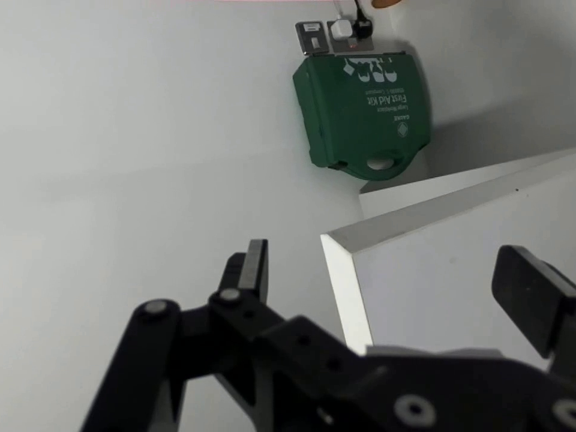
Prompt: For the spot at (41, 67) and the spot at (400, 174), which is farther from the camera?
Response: spot at (400, 174)

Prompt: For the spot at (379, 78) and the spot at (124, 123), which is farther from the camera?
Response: spot at (379, 78)

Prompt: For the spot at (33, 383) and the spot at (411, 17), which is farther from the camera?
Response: spot at (411, 17)

